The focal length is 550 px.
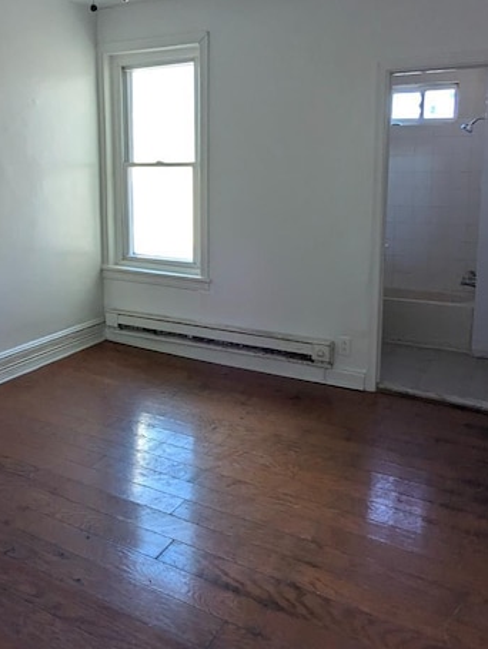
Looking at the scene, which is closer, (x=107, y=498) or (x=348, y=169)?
(x=107, y=498)

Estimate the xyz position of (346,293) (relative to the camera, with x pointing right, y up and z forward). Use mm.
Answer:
(654, 228, 3675)

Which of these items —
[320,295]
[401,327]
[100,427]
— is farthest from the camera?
[401,327]

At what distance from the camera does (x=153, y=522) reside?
2371 millimetres

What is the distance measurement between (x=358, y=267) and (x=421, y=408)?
36.6 inches

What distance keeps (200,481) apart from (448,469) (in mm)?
1211

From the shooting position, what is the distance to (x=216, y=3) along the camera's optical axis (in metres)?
3.52

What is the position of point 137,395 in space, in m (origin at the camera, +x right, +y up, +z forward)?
(-0.69, -0.43, 3.58)

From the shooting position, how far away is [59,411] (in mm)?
3327

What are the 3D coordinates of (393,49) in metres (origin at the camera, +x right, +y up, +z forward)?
(0.89, 1.65, 3.19)

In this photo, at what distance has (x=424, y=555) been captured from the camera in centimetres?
229

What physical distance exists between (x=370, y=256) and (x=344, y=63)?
1.21 metres

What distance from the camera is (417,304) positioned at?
4.70 meters

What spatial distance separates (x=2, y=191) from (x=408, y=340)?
3408 millimetres

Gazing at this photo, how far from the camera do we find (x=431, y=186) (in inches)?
202

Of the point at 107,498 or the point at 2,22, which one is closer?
the point at 107,498

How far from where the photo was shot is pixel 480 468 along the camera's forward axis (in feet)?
9.59

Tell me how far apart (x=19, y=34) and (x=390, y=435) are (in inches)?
134

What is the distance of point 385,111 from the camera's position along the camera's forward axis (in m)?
3.31

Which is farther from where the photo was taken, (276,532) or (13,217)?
(13,217)

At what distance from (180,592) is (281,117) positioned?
2.79 m

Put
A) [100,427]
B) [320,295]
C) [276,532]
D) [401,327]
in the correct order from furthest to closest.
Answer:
1. [401,327]
2. [320,295]
3. [100,427]
4. [276,532]

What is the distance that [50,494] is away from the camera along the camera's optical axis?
8.30ft
